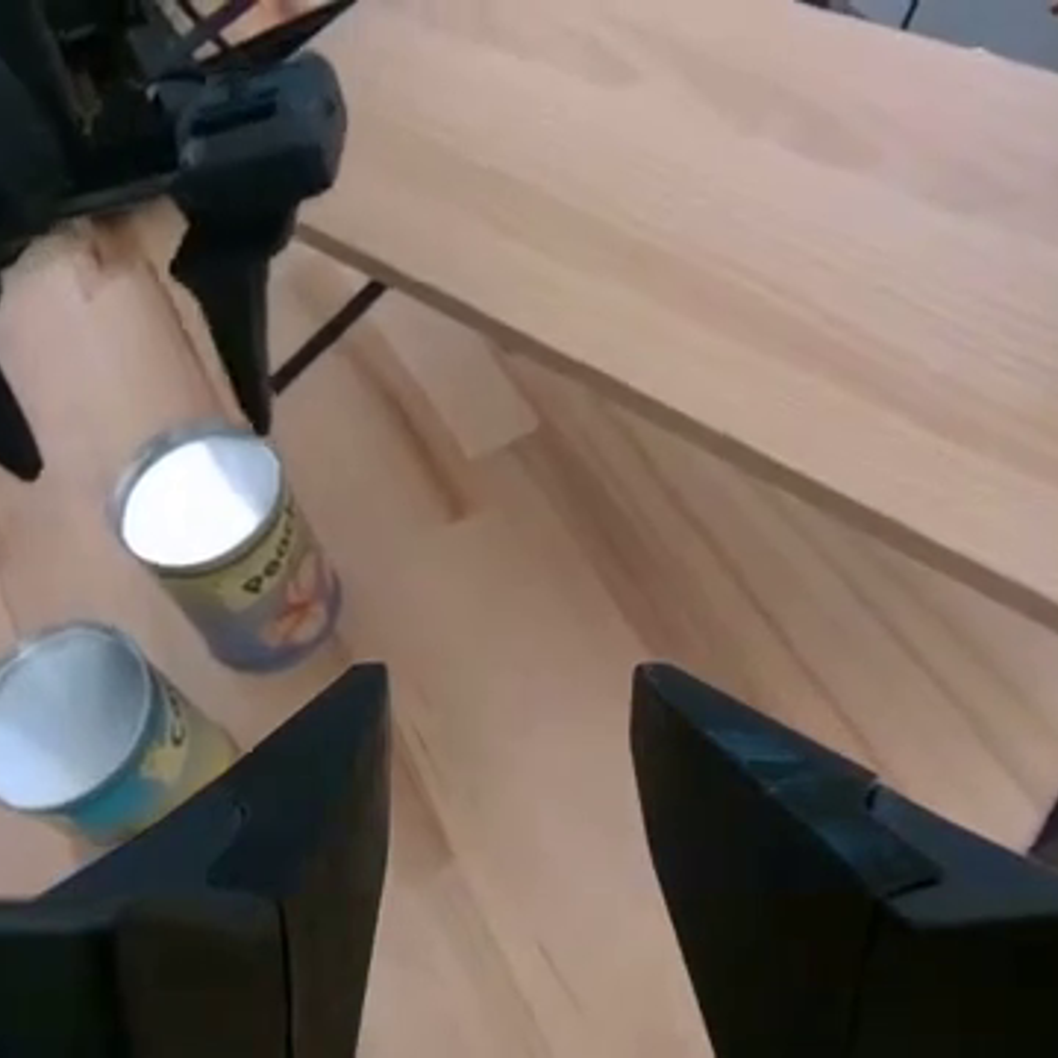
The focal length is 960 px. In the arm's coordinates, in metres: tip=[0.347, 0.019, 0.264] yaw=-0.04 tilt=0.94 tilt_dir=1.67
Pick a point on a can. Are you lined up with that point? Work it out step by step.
Can: at (210, 518)
Going straight down, the gripper lands at: (604, 997)
Gap right in the image ≈ -0.129 m
Gap up in the image ≈ 0.152 m
Image right, in the arm's axes = (cos(yaw), sin(yaw)) = (cos(-0.04), sin(-0.04)) = (0.999, -0.040)
Image up, in the arm's axes = (-sin(yaw), cos(yaw)) = (0.040, 0.999)
Move = gap right × image right + gap up × image up = -0.129 × (0.999, -0.040) + 0.152 × (0.040, 0.999) = (-0.123, 0.157) m
Target = tip + move = (0.347, 0.019) + (-0.123, 0.157) = (0.224, 0.176) m
Length of the move = √((-0.123)² + 0.157²) = 0.199 m
Lined up (within 0.02 m)? 0.199 ≥ 0.02, so no
